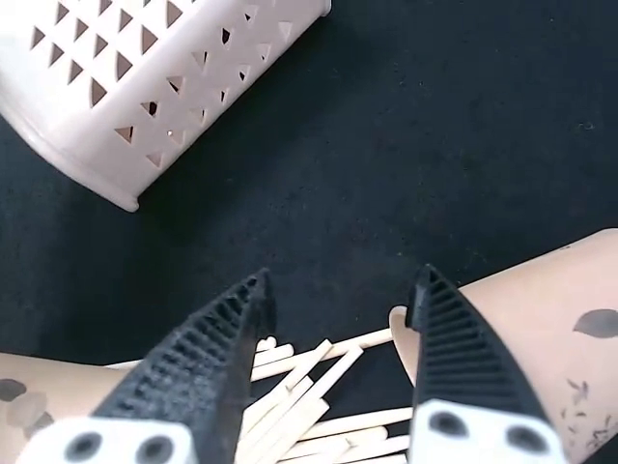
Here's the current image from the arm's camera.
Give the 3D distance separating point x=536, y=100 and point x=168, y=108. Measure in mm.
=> They're about 181 mm apart.
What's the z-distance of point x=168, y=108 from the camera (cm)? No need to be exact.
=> 21 cm or so.
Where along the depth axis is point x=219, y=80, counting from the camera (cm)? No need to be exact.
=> Its depth is about 22 cm.
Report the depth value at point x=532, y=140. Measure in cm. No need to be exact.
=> Around 22 cm.
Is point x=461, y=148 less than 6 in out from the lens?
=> nope
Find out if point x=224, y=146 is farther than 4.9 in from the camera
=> yep
